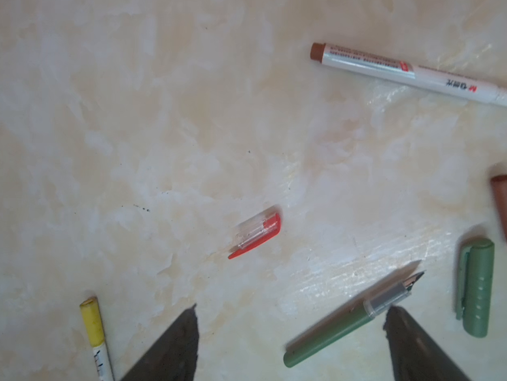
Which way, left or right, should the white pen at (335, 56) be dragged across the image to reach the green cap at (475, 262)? Right
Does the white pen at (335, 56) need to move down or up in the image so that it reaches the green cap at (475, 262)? Down
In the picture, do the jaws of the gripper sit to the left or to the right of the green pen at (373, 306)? Left
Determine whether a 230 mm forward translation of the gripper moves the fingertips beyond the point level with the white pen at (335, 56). Yes
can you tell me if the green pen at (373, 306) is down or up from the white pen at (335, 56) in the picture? Down
